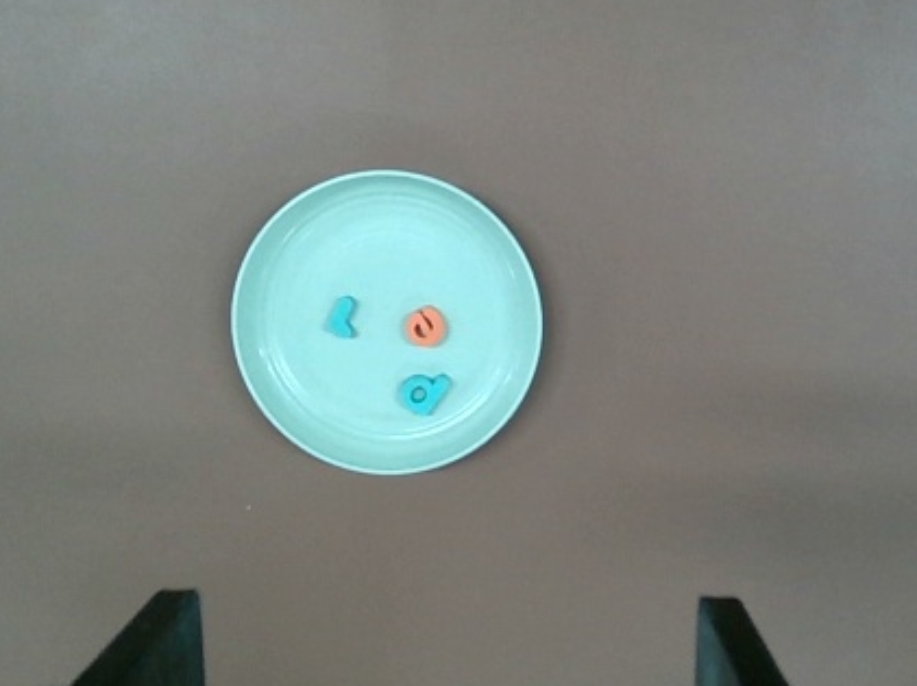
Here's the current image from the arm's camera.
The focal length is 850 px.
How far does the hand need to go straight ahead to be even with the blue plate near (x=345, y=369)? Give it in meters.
0.401
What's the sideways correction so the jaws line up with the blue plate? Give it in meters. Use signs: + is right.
-0.098
